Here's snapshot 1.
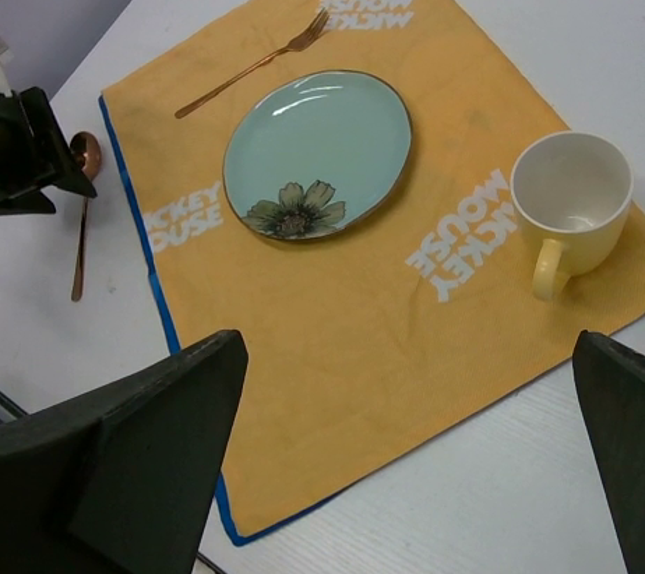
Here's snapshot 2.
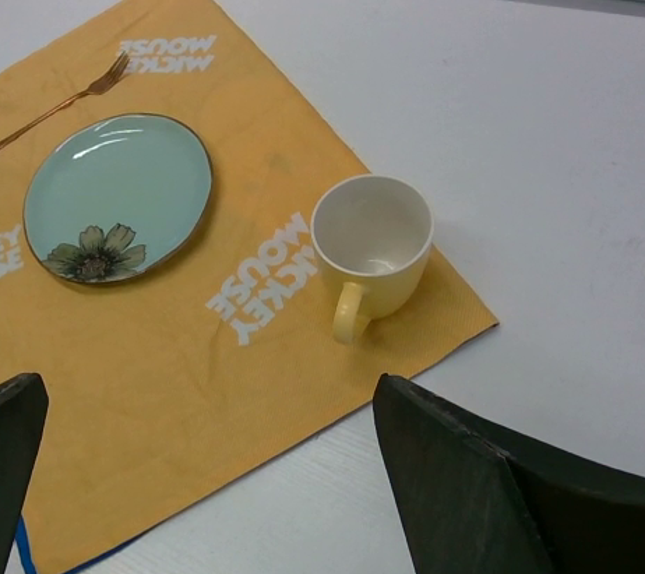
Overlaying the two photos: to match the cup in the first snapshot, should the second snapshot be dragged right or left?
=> right
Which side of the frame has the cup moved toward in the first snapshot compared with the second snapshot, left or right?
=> right
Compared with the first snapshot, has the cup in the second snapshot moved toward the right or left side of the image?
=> left
